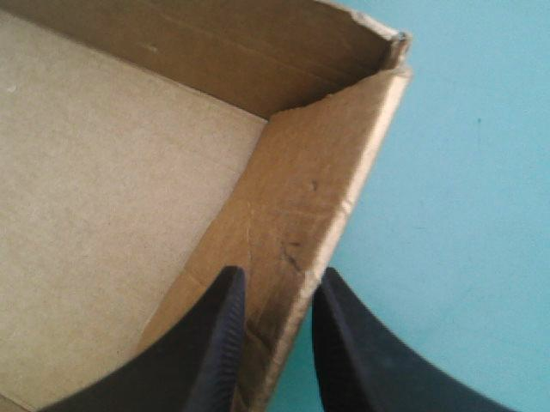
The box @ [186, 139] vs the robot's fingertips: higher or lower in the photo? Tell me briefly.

The box @ [186, 139] is higher in the photo.

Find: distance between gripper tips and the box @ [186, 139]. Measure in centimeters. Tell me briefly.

It's 12.1 centimetres.

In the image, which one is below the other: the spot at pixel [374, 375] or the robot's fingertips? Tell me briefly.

In the image, the spot at pixel [374, 375] is below the robot's fingertips.

